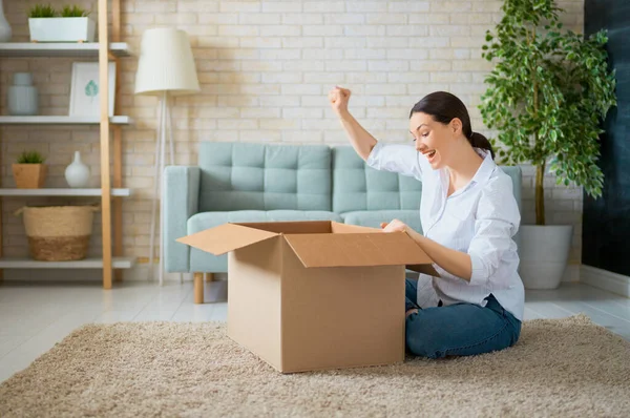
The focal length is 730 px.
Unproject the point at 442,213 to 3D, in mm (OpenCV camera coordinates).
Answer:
(401, 15, 2283)

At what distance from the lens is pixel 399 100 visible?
4309 mm

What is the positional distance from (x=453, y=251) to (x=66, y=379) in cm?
112

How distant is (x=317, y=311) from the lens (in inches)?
76.8

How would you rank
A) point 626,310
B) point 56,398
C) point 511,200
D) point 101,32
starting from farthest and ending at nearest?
point 101,32 > point 626,310 > point 511,200 > point 56,398

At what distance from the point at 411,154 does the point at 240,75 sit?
203 cm

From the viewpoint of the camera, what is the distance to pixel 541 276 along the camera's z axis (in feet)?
13.1

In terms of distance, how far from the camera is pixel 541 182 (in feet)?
13.6

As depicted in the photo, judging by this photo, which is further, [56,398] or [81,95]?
[81,95]

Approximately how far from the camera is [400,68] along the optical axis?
4305 mm

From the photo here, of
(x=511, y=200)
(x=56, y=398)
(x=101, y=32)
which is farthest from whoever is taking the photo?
(x=101, y=32)

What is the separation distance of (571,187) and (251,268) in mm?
2826

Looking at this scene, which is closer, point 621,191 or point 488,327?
point 488,327

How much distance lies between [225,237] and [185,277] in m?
2.23

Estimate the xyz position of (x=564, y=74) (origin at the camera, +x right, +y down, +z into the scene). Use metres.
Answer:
(1.43, -0.78, 4.18)

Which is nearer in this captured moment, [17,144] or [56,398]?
[56,398]

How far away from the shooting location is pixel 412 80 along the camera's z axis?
14.1 ft

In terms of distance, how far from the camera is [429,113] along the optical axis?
7.09ft

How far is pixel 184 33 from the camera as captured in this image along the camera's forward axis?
13.2 ft

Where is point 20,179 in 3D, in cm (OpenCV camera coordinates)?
(-162, -16, 398)

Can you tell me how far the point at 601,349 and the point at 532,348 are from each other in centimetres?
23

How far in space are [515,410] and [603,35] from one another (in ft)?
9.44

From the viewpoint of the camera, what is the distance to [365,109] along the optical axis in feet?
14.1
